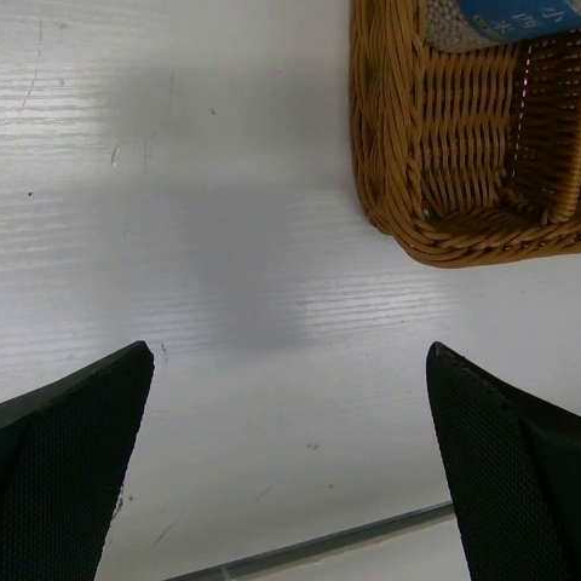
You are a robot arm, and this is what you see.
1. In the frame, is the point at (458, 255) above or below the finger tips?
above
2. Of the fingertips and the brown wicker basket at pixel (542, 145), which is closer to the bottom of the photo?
the fingertips
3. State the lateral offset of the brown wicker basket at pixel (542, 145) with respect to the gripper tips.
right by 131 mm
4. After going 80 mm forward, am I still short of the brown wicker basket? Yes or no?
yes
